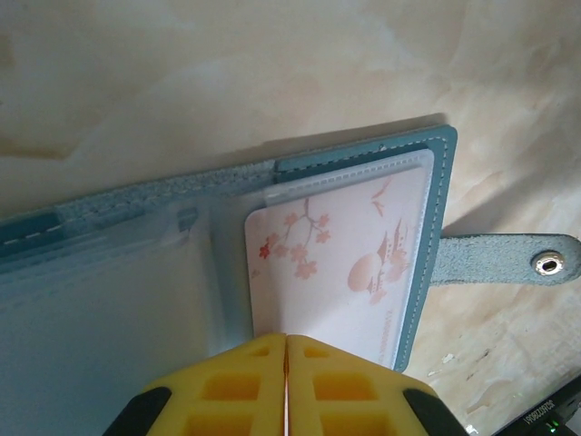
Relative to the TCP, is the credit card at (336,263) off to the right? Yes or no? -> Yes.
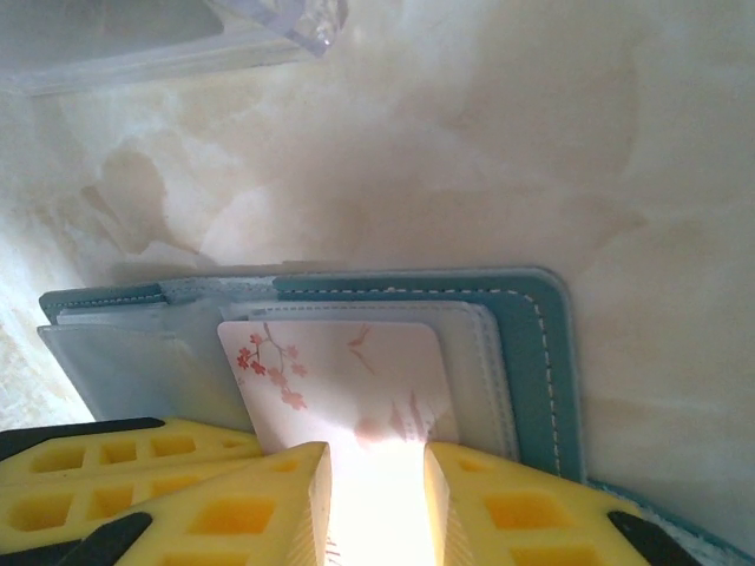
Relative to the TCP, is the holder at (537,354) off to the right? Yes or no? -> Yes.
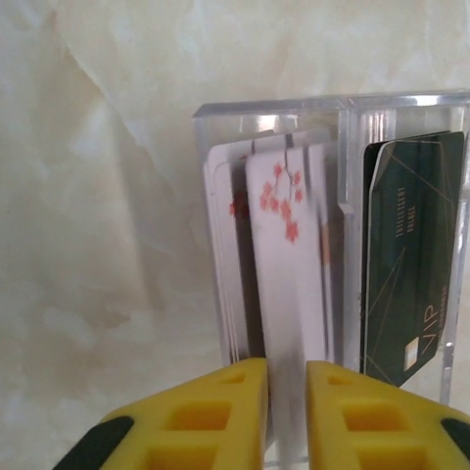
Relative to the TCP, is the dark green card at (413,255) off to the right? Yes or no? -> Yes.
